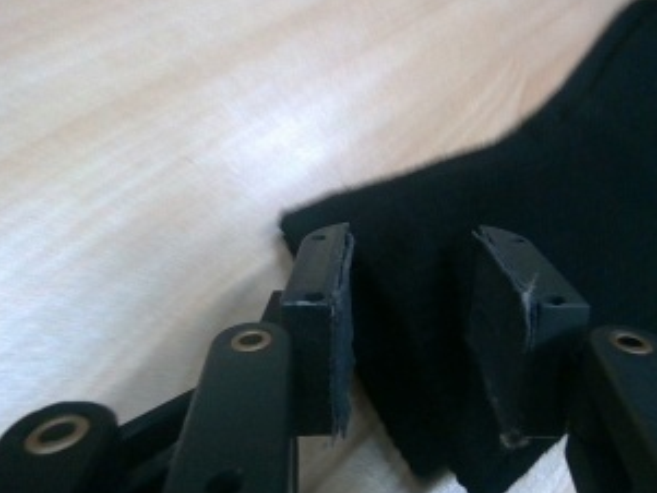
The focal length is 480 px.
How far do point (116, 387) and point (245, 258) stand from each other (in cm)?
4.2

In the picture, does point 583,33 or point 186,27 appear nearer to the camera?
point 186,27

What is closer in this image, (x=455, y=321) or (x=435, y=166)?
(x=455, y=321)

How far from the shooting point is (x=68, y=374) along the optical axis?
10.8cm

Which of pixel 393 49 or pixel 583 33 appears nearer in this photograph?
pixel 393 49

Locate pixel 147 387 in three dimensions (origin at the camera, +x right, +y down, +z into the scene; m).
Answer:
(-0.041, 0.032, 0.110)

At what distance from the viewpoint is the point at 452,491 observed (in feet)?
0.32

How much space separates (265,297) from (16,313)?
55 mm

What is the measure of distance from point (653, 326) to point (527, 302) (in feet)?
0.31

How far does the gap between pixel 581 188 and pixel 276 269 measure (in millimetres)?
110

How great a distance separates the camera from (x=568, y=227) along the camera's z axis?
0.15m

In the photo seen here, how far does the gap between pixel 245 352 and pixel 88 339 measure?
0.200ft

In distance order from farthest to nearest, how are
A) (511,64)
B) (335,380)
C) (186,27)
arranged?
(511,64), (186,27), (335,380)

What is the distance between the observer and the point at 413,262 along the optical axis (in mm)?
119

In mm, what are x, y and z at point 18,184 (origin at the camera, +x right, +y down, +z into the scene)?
(-78, -16, 126)

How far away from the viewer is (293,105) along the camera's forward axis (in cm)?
15.5

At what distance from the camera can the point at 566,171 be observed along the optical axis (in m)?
0.16

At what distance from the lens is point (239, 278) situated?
126mm

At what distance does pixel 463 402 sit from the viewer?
100 millimetres

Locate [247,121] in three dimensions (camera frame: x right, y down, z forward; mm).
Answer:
(-24, -39, 149)

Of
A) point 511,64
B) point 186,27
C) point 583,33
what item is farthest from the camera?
point 583,33

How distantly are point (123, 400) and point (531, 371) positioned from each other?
86 millimetres

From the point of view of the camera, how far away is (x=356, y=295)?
111mm
